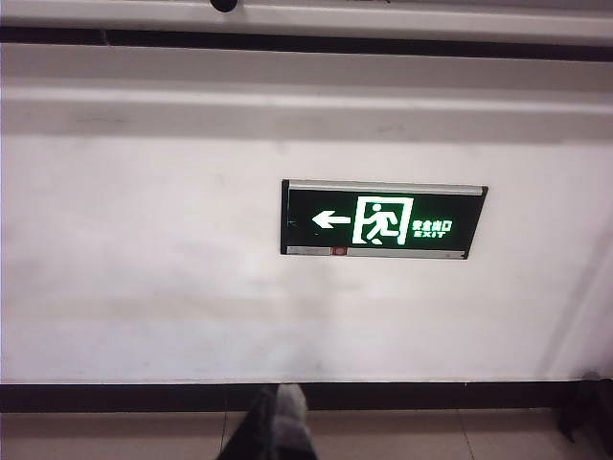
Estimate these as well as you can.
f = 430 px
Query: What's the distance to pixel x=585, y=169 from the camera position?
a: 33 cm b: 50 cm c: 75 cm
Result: c
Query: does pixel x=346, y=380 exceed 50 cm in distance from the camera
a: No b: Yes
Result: b
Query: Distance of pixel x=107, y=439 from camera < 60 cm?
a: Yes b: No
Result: b
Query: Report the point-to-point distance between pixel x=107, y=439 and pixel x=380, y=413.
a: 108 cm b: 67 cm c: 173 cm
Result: b
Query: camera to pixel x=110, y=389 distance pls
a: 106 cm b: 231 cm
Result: a
